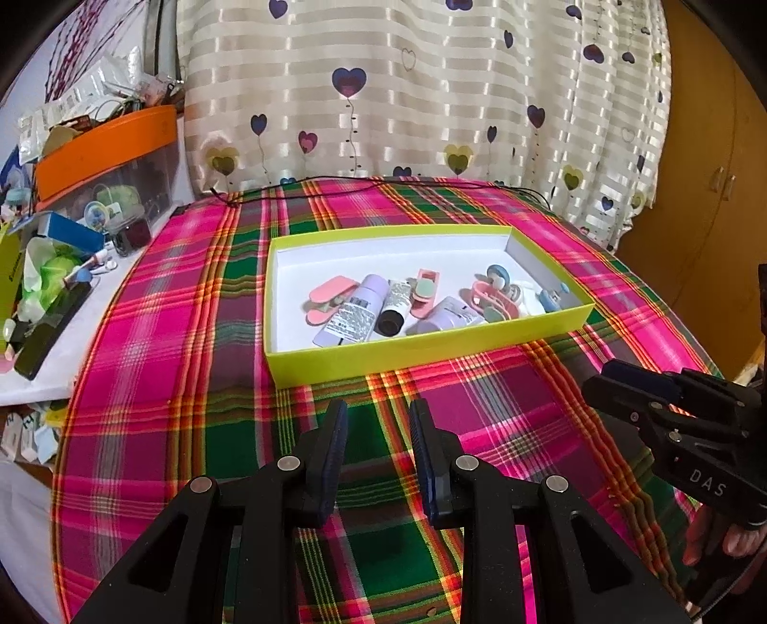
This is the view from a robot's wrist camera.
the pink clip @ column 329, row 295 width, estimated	23 mm
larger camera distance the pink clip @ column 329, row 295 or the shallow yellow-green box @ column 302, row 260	The shallow yellow-green box
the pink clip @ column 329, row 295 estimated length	48 mm
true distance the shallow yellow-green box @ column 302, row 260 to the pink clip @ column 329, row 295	96 mm
